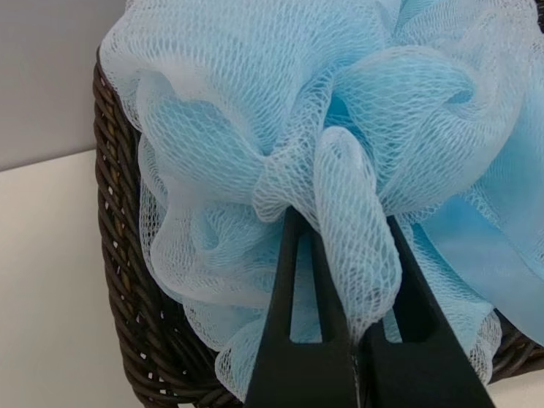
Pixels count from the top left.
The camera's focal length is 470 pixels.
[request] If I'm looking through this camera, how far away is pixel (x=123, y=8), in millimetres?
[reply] 237mm
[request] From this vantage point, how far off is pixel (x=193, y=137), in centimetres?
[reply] 10.6cm
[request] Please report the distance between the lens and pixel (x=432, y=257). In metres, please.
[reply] 0.124m
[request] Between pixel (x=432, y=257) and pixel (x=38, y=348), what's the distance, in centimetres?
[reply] 25.9cm
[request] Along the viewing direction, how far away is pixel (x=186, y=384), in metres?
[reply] 0.171m
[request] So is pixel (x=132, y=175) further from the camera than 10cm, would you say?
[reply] yes
